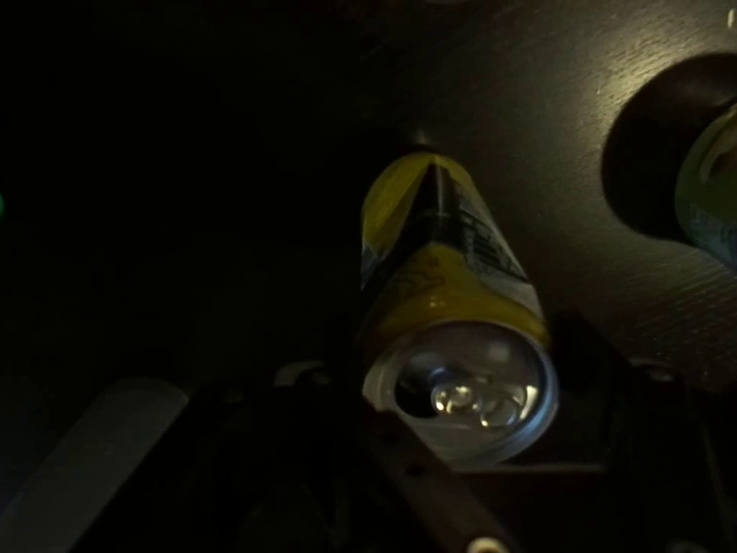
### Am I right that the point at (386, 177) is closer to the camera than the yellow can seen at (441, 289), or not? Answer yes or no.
No.

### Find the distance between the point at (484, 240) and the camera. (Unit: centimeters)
About 19.0 cm from the camera.

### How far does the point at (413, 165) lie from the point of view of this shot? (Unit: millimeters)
245 mm from the camera.

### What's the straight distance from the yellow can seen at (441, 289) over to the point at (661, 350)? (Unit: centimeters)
I get 22.2 cm.

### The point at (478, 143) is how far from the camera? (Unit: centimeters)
Roughly 26.4 cm.

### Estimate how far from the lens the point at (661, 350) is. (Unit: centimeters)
Its depth is about 32.1 cm.

